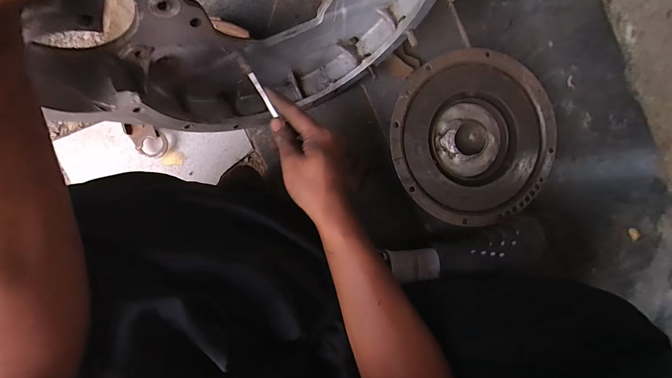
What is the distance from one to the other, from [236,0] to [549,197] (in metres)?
0.645

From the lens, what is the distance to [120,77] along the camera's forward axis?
30.3cm

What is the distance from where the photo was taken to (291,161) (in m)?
0.309

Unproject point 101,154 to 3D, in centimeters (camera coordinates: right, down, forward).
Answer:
(-34.7, -5.1, 43.7)

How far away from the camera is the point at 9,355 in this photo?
16.7cm

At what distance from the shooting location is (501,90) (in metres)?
0.465

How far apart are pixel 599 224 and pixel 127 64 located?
2.547 ft

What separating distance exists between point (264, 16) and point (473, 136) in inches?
15.92

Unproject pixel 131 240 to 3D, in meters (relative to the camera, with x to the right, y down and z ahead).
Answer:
(-0.168, 0.042, 0.243)

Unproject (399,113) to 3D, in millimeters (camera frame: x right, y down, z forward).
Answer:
(93, -110, 434)

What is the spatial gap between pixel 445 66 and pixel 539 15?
250 millimetres

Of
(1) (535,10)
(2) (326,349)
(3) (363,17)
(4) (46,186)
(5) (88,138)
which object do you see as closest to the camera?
(4) (46,186)

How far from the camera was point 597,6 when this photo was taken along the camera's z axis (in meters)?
0.542

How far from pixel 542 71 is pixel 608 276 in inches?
15.67

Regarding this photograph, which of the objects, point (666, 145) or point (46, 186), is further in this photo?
point (666, 145)

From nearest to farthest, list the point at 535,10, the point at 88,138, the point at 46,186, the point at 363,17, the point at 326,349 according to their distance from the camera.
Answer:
the point at 46,186 < the point at 326,349 < the point at 363,17 < the point at 88,138 < the point at 535,10

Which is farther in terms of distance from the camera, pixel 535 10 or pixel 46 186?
pixel 535 10

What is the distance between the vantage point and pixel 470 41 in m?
0.509

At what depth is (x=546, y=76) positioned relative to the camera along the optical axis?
532 mm

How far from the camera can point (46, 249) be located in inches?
6.80

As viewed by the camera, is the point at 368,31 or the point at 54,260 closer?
the point at 54,260

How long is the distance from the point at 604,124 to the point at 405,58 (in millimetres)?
405

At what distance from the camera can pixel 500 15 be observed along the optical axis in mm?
514
